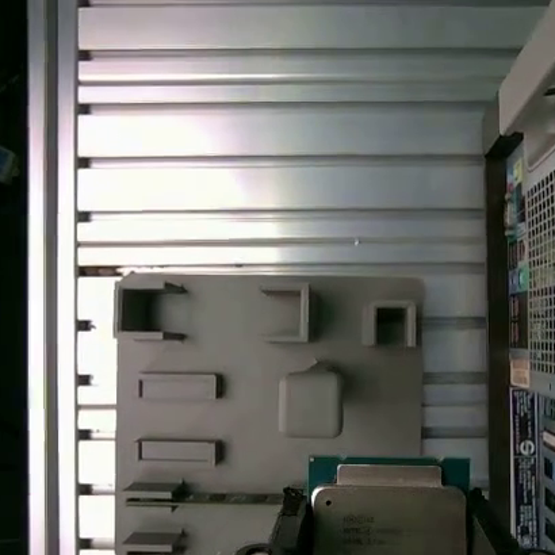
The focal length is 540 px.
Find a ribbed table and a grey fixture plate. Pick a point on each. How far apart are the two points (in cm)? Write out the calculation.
Ribbed table: at (278, 131), depth ≈ 39.2 cm
Grey fixture plate: at (264, 390), depth ≈ 38.3 cm
Difference in the image plane ≈ 18.8 cm
Depth difference = 39.2 − 38.3 = 0.9 cm
Total distance = √(difference in the image plane² + depth difference²) = √(18.8² + 0.9²) = 18.8 cm
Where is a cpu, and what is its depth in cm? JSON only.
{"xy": [386, 552], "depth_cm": 14.2}
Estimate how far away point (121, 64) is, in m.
0.393
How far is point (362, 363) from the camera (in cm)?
38.4
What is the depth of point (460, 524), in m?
0.143
